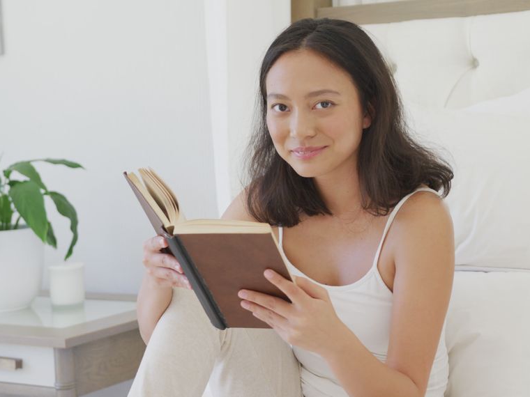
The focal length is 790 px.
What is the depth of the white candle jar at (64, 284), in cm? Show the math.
Edge pixels: (66, 262), (66, 306)
True size ≈ 11.1 cm
Size in pixels = 306 - 262 = 44 px
Distance from the camera = focal length × true size / size in pixels = 790 × 11.1 / 44 = 199.3 cm
